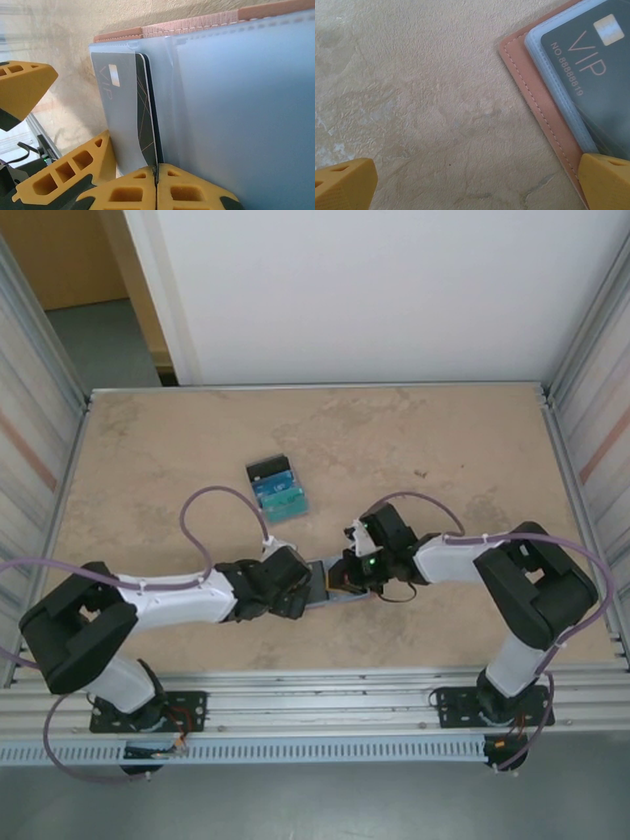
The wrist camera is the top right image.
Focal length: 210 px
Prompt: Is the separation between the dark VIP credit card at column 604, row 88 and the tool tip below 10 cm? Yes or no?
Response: Yes.

